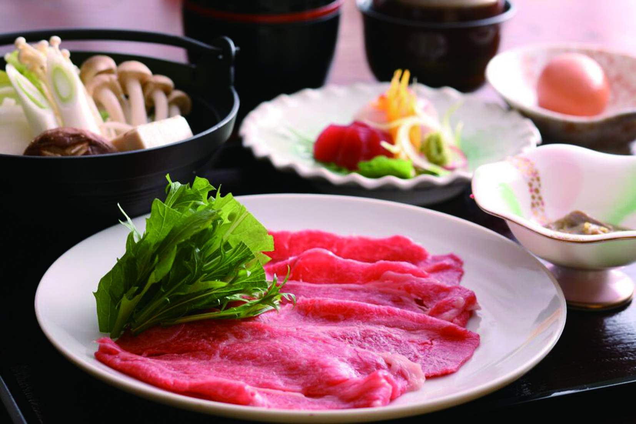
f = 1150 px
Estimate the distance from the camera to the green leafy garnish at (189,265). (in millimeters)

Roughly 491 millimetres

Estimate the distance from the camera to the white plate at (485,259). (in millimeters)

Roughly 564 millimetres

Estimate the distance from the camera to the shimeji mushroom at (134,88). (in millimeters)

Roughly 639 millimetres

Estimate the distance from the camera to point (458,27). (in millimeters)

Roughly 772 millimetres

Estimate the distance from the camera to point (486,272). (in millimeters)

Roughly 556 millimetres

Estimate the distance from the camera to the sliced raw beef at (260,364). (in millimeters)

Roughly 482 millimetres

